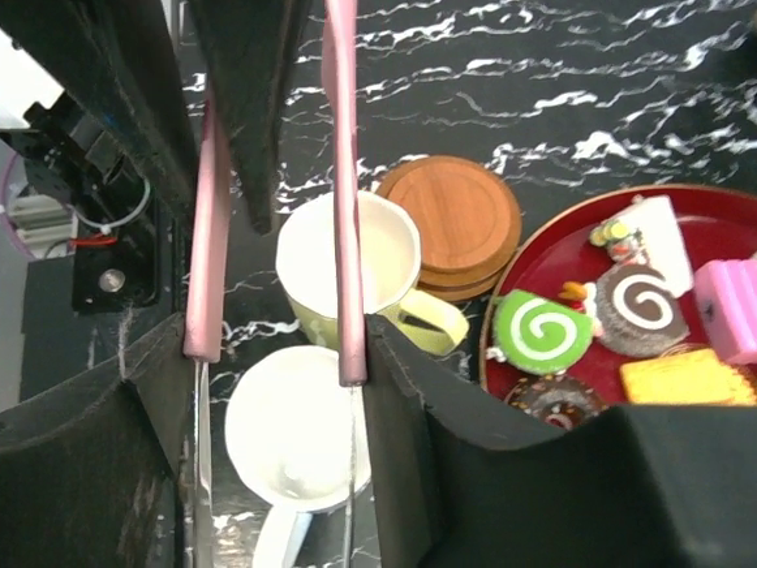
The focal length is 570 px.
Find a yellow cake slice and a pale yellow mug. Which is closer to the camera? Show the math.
Yellow cake slice: at (688, 378), depth ≈ 35.7 cm
Pale yellow mug: at (398, 301), depth ≈ 30.9 cm
Comparison: 30.9 < 35.7
Closer to the camera: pale yellow mug
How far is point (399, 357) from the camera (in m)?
0.108
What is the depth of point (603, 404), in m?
0.352
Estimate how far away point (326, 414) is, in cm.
31.1
